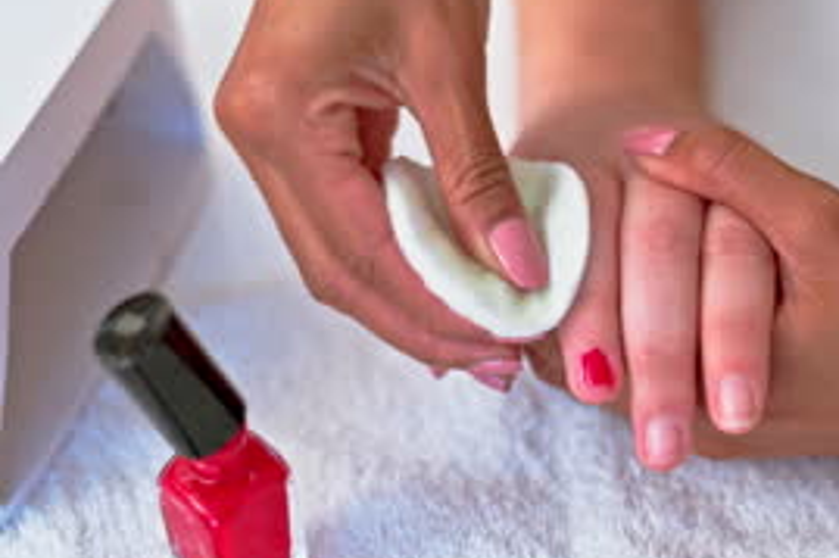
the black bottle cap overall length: 3.4 cm
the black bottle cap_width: 1.6 cm
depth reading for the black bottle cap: 44.1 cm
